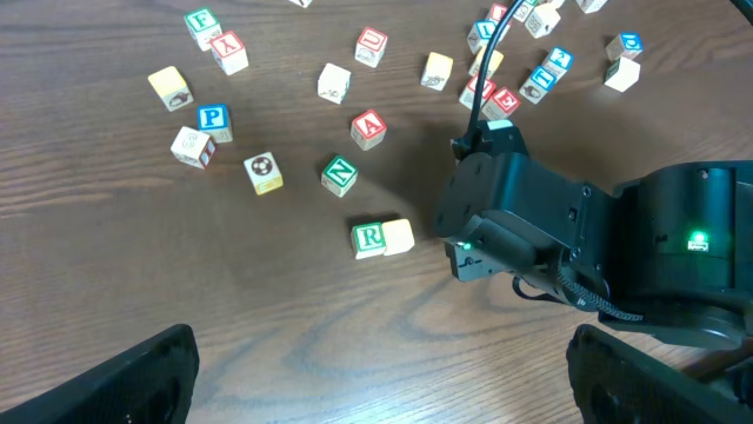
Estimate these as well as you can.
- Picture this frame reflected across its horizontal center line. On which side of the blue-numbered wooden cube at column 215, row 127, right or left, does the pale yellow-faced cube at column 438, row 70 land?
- right
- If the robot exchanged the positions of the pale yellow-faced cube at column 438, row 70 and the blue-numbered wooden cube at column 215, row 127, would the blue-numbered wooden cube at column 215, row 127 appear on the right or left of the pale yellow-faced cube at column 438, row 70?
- right
